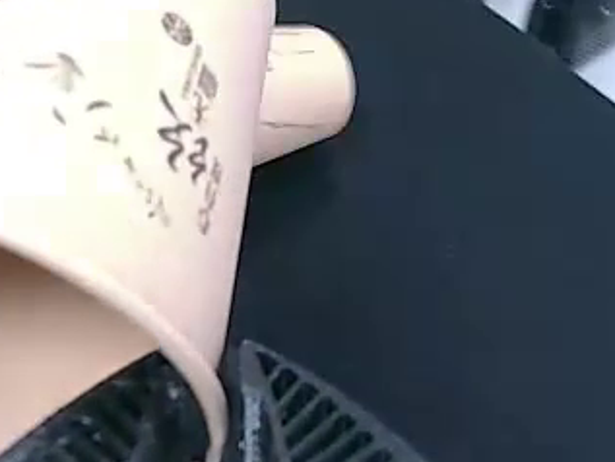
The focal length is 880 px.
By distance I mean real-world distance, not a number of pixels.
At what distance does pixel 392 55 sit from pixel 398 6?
30 millimetres

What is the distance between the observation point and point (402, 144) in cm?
42.9

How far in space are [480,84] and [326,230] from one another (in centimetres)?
12.9

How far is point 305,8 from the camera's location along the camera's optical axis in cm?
42.9

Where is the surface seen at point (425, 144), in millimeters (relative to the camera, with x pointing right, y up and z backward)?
(58, 43, -436)

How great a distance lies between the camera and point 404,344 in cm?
39.9

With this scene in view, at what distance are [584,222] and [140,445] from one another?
0.40 meters

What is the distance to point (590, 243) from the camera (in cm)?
46.4

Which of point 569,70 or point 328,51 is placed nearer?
point 328,51

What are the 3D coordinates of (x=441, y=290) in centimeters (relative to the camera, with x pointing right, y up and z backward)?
(6.3, -2.8, -41.6)

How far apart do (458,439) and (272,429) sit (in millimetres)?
304

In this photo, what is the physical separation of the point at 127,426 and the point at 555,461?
0.35 meters

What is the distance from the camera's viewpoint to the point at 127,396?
0.12 m

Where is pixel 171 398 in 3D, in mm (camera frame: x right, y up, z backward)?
(-18, -22, -118)

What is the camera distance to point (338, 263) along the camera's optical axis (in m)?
0.40

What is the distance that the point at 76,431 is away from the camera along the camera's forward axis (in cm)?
10.6

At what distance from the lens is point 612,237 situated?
0.47 metres

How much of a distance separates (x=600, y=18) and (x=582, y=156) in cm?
65.1

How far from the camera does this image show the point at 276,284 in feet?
1.25
